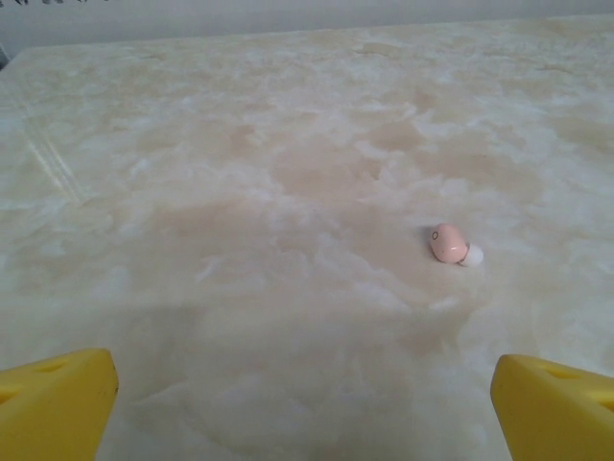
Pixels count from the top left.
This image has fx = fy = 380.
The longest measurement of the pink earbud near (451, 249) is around 0.026 metres.
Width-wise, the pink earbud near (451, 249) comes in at 0.015 metres.
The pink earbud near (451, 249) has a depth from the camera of 0.186 metres.
